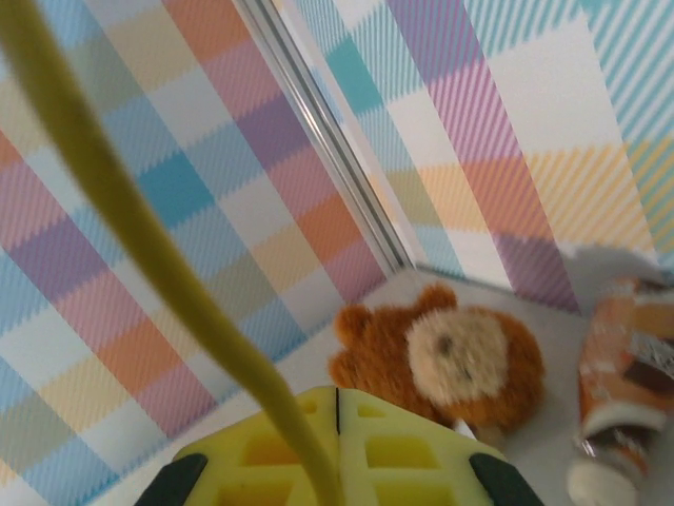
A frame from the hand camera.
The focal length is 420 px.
### At what distance from the camera does the spot at (560, 278) appear? No need to be exact.
0.41 metres

### What's the depth to the spot at (476, 406)? No need to be exact.
0.31 metres

### Which is nearer to us in this shot, the spot at (147, 465) or the spot at (535, 89)?
The spot at (535, 89)

